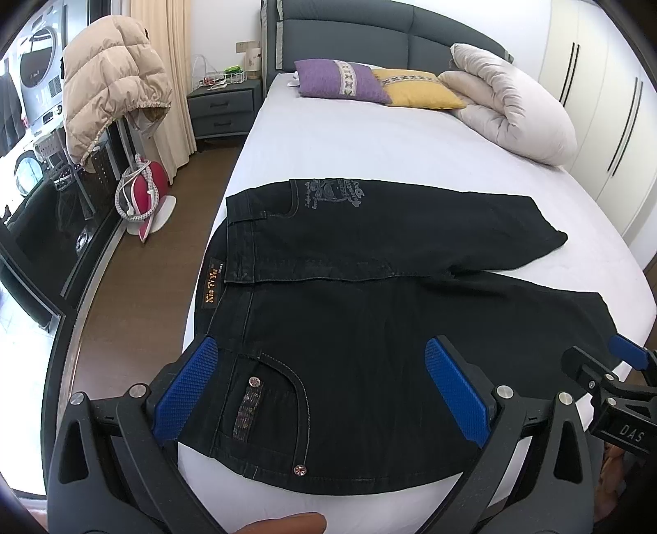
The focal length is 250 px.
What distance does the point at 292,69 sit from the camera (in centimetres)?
146.3

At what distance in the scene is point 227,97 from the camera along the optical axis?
1.397 metres

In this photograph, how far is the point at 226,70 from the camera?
1458 mm

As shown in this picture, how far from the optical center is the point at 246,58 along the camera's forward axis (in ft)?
4.658

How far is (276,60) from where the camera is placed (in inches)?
57.08

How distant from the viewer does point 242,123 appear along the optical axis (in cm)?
156.0

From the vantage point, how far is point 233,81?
60.68 inches

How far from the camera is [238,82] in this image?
1.541 metres
